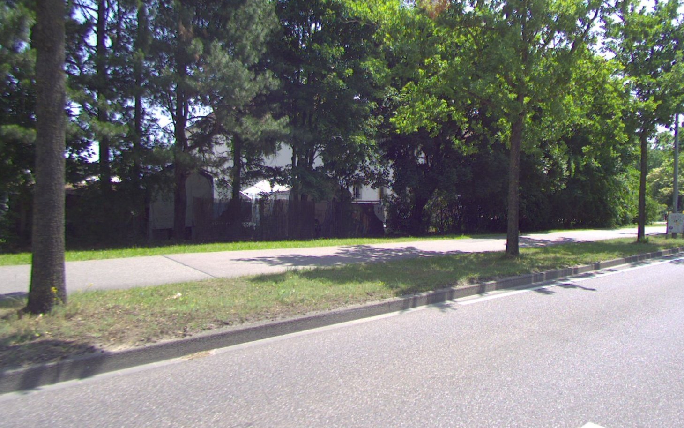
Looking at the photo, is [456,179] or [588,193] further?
[588,193]

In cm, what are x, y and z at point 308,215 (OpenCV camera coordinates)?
(-164, 7, 2256)

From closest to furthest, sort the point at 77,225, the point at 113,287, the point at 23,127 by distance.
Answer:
the point at 113,287
the point at 23,127
the point at 77,225

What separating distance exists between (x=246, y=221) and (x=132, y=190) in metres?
5.10

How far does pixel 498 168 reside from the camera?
69.7 feet

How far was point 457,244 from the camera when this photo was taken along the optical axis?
15156mm

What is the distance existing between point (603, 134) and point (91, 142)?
61.9 ft

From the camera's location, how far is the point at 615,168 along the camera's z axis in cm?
2805

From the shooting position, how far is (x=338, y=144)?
68.0 feet

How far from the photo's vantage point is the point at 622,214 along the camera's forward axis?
36792 mm

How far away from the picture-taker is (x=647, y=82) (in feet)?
57.3

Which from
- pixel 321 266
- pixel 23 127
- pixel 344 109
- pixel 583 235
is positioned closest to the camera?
pixel 321 266

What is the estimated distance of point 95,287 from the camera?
684 centimetres

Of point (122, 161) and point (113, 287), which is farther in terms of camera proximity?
point (122, 161)

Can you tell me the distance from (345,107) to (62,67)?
14572mm

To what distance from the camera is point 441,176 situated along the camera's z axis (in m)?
20.1

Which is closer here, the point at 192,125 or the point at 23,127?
the point at 23,127

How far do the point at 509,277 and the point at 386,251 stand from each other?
13.2 ft

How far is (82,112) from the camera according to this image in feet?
41.3

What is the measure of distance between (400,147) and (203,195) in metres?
9.69

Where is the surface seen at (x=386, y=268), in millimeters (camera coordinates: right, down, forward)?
(906, 1056, 9361)

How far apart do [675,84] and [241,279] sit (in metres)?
14.8

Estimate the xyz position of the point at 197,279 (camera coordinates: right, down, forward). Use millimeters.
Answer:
(-2393, 1032, 7726)
